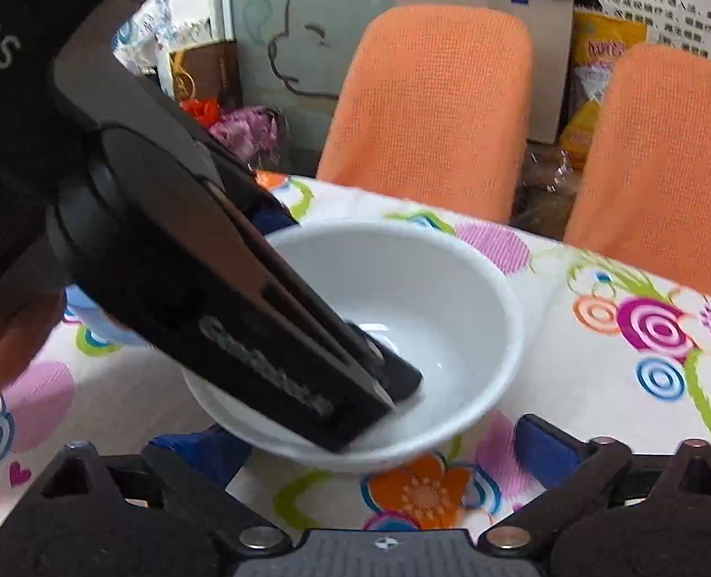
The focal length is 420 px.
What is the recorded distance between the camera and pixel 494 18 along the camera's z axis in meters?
0.549

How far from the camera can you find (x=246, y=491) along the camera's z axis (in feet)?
0.462

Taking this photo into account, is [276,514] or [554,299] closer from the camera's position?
[276,514]

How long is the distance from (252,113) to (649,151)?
129.0 centimetres

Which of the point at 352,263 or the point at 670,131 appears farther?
the point at 670,131

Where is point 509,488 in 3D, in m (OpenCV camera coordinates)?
(0.056, 0.073, 0.134)

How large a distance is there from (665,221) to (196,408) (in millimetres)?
665

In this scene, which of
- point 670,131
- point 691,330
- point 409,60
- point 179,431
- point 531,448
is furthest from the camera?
point 409,60

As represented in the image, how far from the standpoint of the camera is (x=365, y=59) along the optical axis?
70.0 centimetres

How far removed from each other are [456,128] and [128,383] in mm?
603

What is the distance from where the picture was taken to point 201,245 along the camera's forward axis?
6.7 centimetres

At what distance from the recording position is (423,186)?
2.296 ft

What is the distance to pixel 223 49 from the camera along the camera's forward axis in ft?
4.431

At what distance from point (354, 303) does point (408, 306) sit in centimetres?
2.4

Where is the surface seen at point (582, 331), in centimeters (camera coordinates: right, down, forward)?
(11.6, 2.1, 19.3)

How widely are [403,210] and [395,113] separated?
0.475 meters

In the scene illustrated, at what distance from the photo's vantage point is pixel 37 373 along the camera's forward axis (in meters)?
0.193

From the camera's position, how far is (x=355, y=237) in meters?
0.180

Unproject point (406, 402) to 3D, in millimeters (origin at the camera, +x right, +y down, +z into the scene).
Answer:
(19, 44, 157)

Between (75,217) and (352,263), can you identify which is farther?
(352,263)

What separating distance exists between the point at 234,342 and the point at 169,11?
2.184 meters

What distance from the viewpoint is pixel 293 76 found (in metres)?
1.416

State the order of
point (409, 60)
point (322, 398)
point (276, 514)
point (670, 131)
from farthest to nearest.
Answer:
1. point (409, 60)
2. point (670, 131)
3. point (276, 514)
4. point (322, 398)
